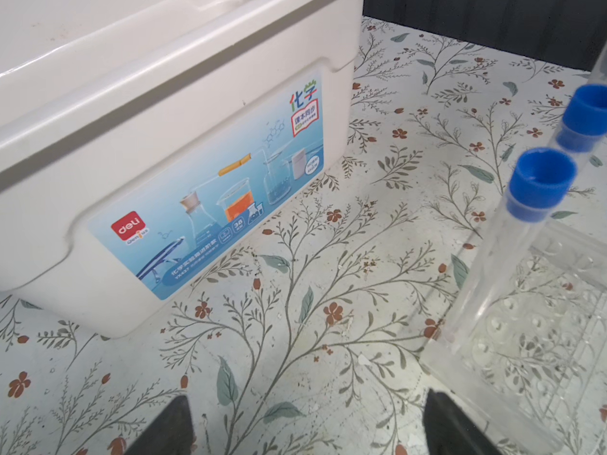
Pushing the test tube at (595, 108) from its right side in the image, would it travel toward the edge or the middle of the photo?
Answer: the middle
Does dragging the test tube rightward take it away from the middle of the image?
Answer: yes
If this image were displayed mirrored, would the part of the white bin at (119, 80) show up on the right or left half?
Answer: right
